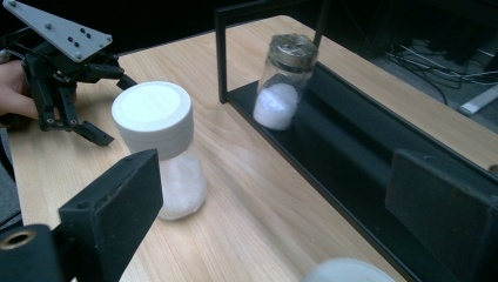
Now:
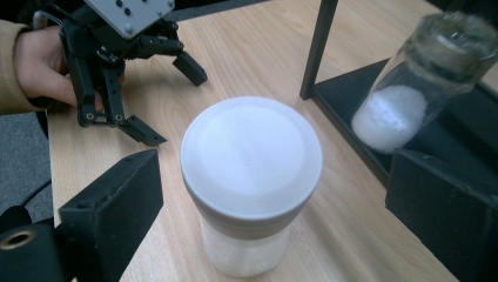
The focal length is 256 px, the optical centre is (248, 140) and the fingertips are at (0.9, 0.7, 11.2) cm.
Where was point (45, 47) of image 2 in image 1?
[9, 76]
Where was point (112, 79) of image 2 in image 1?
[66, 94]
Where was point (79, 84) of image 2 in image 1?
[40, 97]
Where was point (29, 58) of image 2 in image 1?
out of view
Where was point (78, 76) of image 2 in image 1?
[39, 92]
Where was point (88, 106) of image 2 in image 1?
[49, 113]
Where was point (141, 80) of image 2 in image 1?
[91, 100]
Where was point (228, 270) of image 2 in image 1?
[164, 213]
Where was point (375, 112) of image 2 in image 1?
[263, 101]
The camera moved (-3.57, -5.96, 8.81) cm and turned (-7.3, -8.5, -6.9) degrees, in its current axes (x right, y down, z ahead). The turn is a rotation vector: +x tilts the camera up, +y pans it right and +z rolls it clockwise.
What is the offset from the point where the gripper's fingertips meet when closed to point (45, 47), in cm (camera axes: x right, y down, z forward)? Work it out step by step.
Match in image 1: (9, 76)
Lens distortion: small
With the camera's turn undone = (9, 76) rotated by (7.3, 8.5, 6.9) degrees = (73, 25)
Disparity in x = 73 - 45 = 28 px
Pixels from centre = 73 - 248 = -175 px
Depth = (focal length * move right - pixels from centre * move ahead) / disparity = (256 * (-3.57) - (-175) * 8.81) / 28 = (-913.92 - (-1541.75)) / 28 = 627.83 / 28 = 22.4 cm
Right of the camera: about -18.0 cm
Down from the camera: about -8.2 cm
From the fingertips = (right, down, depth) - fingertips = (-18.0, -8.2, 22.4) - (0.9, 0.7, 11.2) = (-18.9, -8.9, 11.2) cm
Between the fingers? no
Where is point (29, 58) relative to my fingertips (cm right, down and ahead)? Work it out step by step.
Match in image 1: out of view, so can't triangulate
Depth: about 22.4 cm
Right of the camera: about -19.3 cm
Down from the camera: about -7.3 cm
From the fingertips = (right, down, depth) - fingertips = (-19.3, -7.3, 22.4) - (0.9, 0.7, 11.2) = (-20.2, -8.0, 11.2) cm
Between the fingers? no
